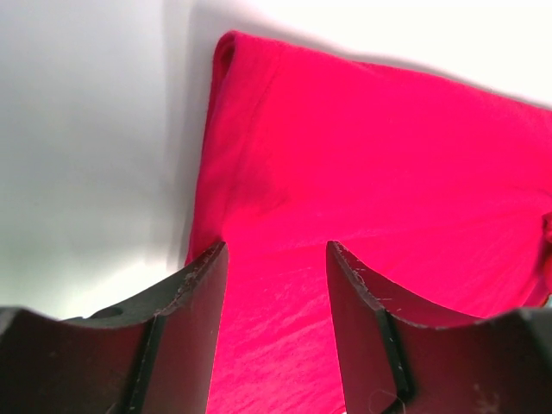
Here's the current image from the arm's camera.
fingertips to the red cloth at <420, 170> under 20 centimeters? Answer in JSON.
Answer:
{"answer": true}
